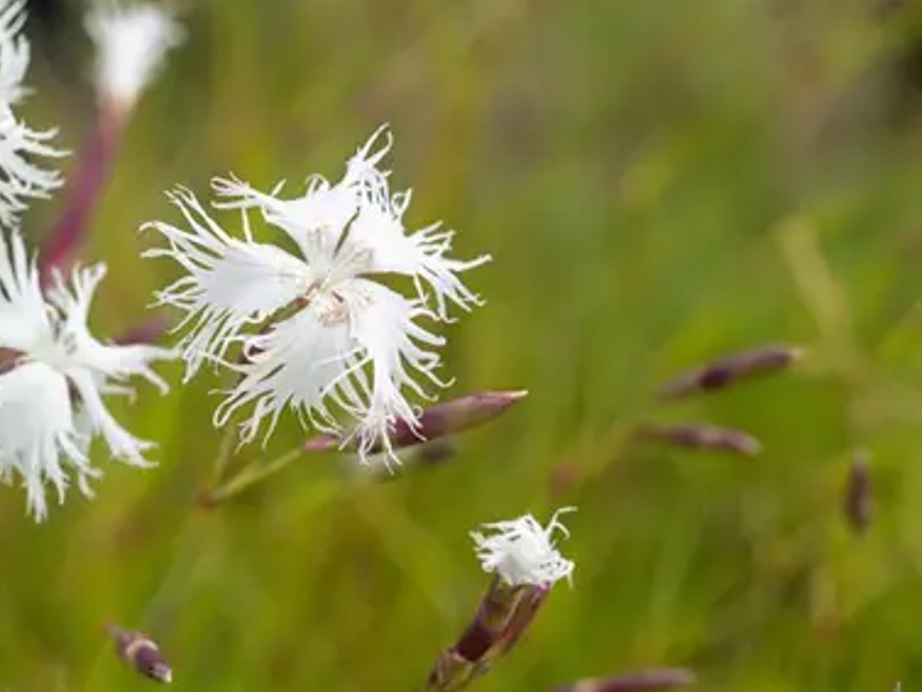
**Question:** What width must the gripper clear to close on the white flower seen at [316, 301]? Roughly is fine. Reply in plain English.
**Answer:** A grasp on the white flower seen at [316, 301] requires a jaw opening of about 30 millimetres.

